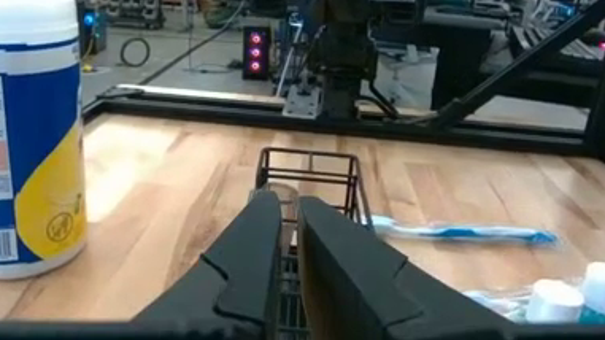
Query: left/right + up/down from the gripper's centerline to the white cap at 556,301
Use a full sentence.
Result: Before approaching the white cap at 556,301, the arm must first move 7.5 inches right and 6.3 inches down.
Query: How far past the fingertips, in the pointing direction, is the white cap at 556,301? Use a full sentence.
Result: Depth-wise, along the approach, the white cap at 556,301 lies in front of the fingers by 6.8 inches.
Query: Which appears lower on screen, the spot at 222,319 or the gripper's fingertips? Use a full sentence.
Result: The spot at 222,319 is lower in the frame.
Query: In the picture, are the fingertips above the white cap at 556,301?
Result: Yes.
